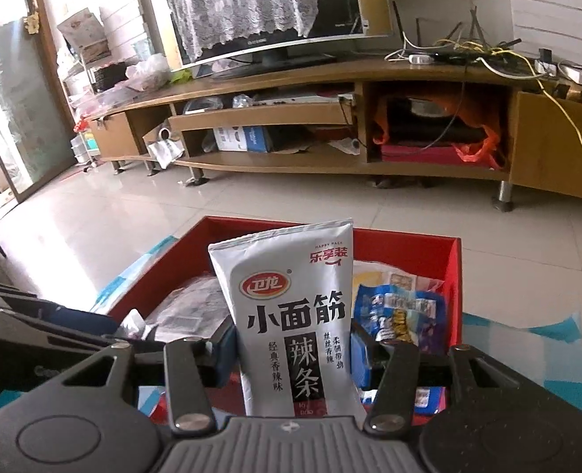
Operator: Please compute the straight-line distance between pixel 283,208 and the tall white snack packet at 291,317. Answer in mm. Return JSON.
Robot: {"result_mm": 894}
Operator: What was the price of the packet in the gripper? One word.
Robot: Unknown
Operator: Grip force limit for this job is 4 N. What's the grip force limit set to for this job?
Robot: The grip force limit is 4 N.
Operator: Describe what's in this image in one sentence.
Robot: A black gripper holds a white and black snack packet with Chinese text in front of a red box of other packets, with a wooden TV stand in the background.
